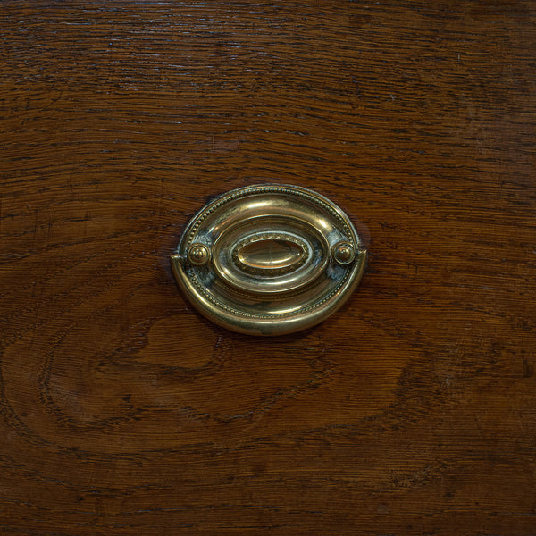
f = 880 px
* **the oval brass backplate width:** 8.5 cm
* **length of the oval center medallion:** 3.2 cm
